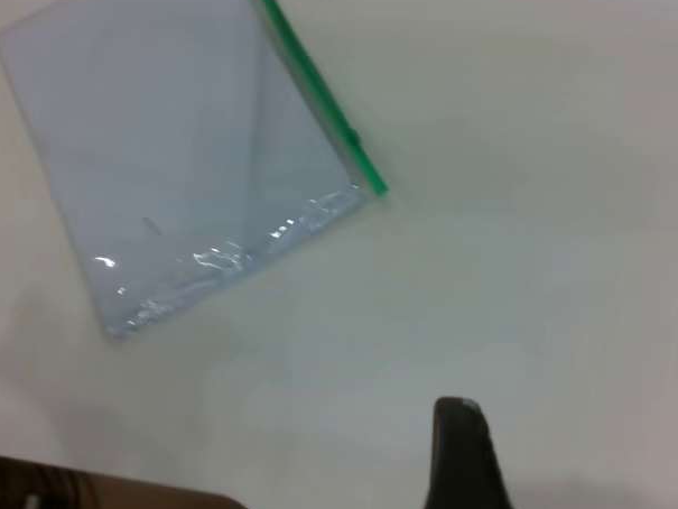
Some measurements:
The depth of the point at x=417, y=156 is 50.8 centimetres.
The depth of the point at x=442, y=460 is 10.2 centimetres.
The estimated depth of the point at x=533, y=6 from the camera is 53.1 centimetres.
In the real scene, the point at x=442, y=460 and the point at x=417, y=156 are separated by 42.1 centimetres, point to point.
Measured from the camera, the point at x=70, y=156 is 55.1 centimetres away.
